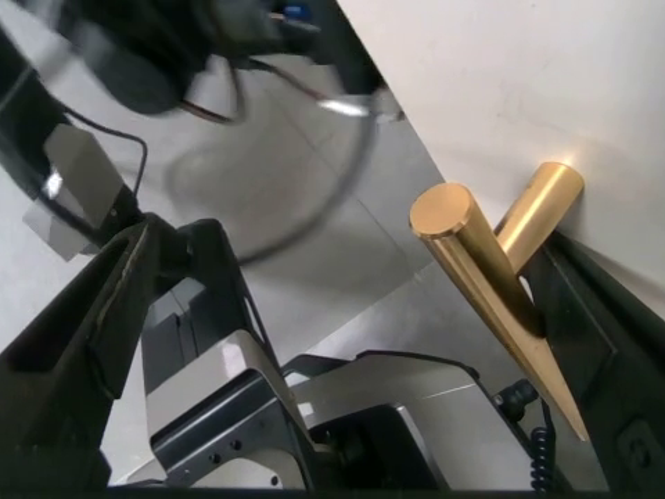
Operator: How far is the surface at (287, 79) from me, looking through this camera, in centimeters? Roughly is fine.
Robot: 56cm.
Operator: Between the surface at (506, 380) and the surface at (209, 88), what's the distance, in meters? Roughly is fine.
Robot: 0.64m.
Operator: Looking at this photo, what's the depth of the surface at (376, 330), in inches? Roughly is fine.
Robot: 36in.
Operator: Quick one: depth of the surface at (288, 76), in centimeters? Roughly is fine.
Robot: 56cm.
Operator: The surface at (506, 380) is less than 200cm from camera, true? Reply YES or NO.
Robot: YES.
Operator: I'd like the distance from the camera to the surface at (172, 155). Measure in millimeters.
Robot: 601mm.
